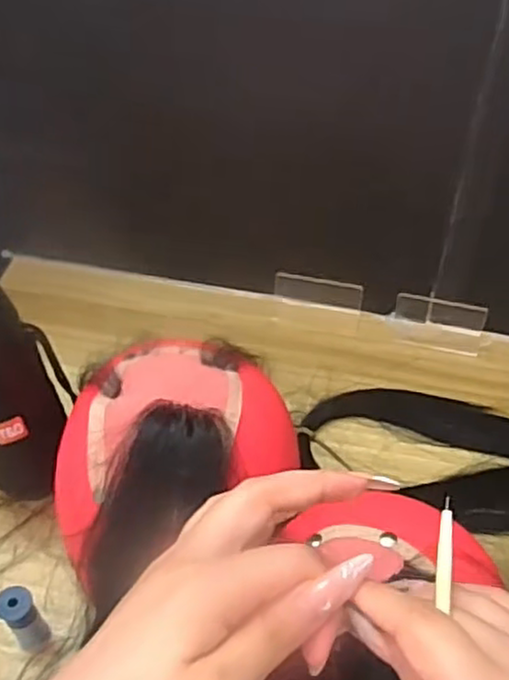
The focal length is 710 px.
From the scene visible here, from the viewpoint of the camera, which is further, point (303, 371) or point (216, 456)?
point (303, 371)

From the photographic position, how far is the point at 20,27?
603 mm

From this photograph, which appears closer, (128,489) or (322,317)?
(128,489)

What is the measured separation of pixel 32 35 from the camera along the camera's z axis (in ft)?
1.99

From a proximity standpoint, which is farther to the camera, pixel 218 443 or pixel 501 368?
pixel 501 368

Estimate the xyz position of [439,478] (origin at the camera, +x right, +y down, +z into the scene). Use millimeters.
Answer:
(145, 108, 533)

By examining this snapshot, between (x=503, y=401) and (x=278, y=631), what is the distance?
41.9 centimetres

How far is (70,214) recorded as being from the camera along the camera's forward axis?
27.07 inches

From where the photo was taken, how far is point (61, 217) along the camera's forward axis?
2.265 ft

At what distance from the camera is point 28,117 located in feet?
2.12

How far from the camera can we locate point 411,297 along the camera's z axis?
0.65 meters

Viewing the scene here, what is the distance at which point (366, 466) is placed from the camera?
54.8 centimetres

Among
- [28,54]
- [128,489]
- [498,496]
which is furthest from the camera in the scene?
[28,54]

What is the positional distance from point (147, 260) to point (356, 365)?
0.747 feet

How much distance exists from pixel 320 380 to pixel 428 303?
128 millimetres

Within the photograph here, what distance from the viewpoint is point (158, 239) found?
2.280 feet

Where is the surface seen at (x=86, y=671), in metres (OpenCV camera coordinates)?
(-0.056, 0.111, 0.227)

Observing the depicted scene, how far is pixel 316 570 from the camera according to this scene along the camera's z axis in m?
0.24

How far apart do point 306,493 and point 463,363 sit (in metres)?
0.39

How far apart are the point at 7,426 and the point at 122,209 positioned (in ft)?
0.93

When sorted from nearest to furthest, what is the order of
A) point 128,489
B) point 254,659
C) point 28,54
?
point 254,659, point 128,489, point 28,54

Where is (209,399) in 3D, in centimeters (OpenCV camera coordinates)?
(-2.7, 4.0, 44.3)

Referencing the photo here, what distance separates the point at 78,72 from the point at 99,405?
0.32 m
